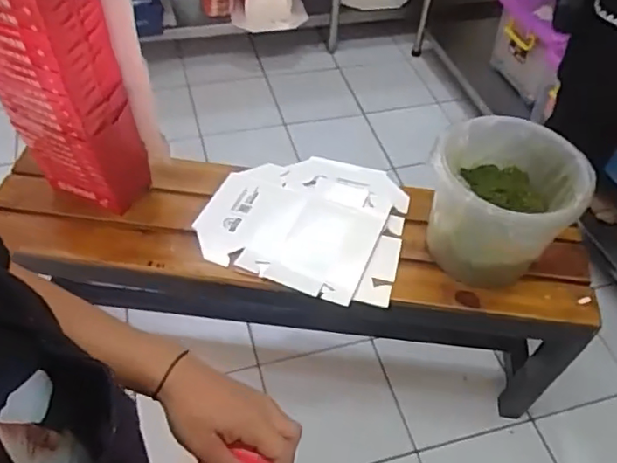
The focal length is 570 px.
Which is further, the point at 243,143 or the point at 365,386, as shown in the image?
the point at 243,143

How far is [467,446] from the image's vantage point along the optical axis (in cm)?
133.0

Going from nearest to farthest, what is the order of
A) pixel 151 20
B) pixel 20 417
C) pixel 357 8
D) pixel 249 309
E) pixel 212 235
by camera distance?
pixel 20 417
pixel 212 235
pixel 249 309
pixel 151 20
pixel 357 8

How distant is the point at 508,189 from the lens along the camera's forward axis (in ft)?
3.505

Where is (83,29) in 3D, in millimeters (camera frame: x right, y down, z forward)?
(-306, -275, 776)

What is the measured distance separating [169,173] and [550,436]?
1072 millimetres

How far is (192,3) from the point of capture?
79.73 inches

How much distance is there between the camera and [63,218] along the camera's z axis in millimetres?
1105

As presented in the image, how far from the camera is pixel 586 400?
4.673ft

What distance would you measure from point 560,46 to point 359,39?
0.799 m

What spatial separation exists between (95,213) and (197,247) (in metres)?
0.214

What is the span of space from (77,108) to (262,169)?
42.2 cm

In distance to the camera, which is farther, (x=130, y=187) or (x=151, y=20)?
(x=151, y=20)

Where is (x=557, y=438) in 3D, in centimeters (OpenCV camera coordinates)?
(59.3, 49.3, 136.3)

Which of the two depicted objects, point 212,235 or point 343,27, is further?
point 343,27

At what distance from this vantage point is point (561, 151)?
1.035 m

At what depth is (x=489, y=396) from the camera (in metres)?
1.408

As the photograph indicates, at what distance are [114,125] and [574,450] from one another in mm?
1250

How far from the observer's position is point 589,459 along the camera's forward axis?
1.349 m

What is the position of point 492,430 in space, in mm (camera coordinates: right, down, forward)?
(435, 470, 1352)

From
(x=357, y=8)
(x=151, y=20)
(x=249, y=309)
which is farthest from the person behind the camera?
(x=357, y=8)

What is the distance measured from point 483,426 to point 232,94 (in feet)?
4.530

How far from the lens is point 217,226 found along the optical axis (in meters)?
1.106
